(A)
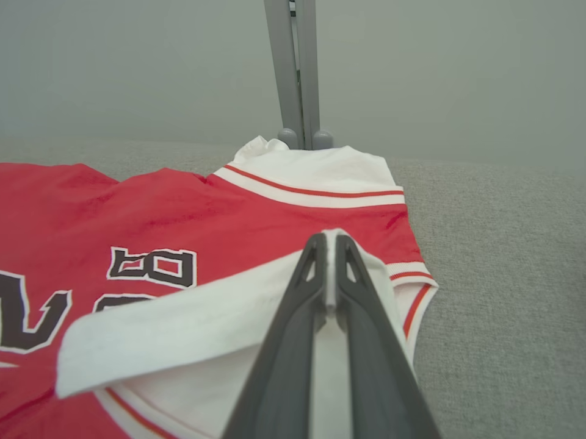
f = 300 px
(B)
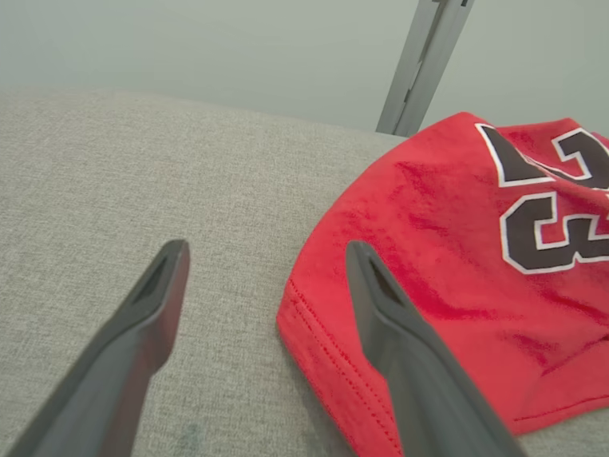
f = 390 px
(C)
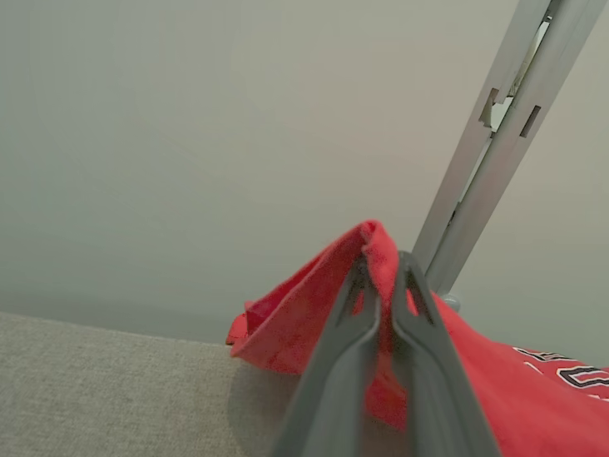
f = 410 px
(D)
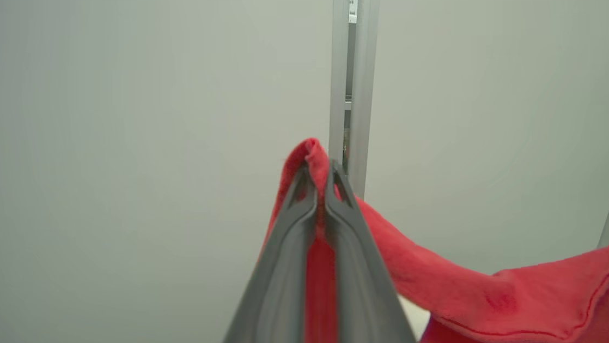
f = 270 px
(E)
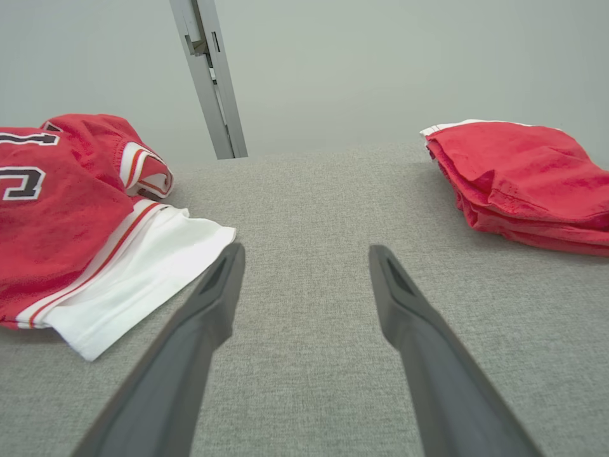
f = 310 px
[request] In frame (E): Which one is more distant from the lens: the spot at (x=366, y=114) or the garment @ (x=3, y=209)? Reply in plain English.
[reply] Comparing the garment @ (x=3, y=209) and the spot at (x=366, y=114), the more distant object is the spot at (x=366, y=114).
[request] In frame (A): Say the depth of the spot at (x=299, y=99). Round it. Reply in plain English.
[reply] From the lens, the spot at (x=299, y=99) is about 57 centimetres away.
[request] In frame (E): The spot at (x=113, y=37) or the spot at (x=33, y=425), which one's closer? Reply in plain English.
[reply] Between the spot at (x=33, y=425) and the spot at (x=113, y=37), the lens is nearest to the spot at (x=33, y=425).
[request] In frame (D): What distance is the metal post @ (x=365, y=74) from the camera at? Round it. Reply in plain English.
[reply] The distance between the lens and the metal post @ (x=365, y=74) is 49 centimetres.
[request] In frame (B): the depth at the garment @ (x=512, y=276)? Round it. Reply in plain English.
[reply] The garment @ (x=512, y=276) sits 22 centimetres from the camera.
